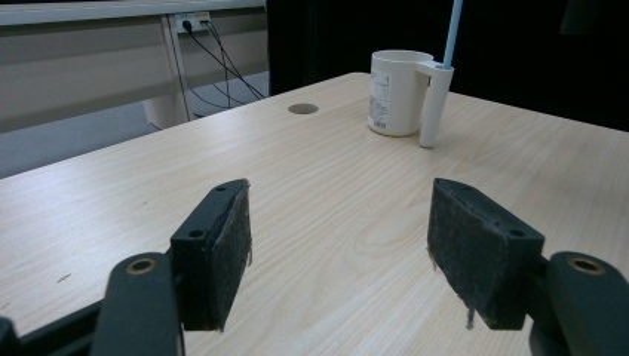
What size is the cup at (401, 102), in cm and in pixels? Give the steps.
Physical size ~ 11.3 cm
Edges: (393, 135), (416, 52)
Size in the image = sqrt((416 - 393)**2 + (135 - 52)**2) = 86 px
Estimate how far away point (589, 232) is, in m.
0.278
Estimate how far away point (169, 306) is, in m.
0.055
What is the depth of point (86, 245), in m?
0.256
